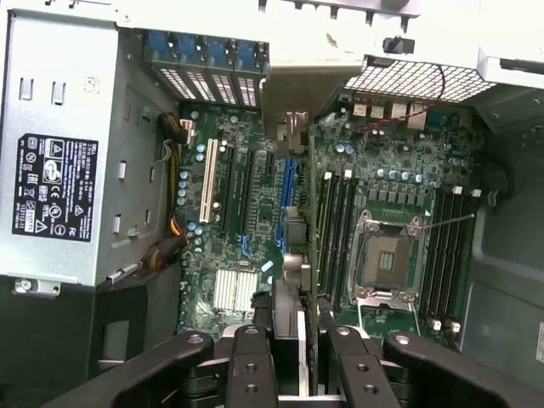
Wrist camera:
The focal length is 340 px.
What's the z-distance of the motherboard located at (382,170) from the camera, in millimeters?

350 mm.

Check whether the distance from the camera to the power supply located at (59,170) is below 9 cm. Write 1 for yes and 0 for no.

0

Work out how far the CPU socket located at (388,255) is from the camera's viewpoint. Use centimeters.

36.0 cm.

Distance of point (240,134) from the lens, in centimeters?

35.3 cm.

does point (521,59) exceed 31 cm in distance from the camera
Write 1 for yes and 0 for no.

0

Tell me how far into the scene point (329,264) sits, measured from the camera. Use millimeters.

357 mm.

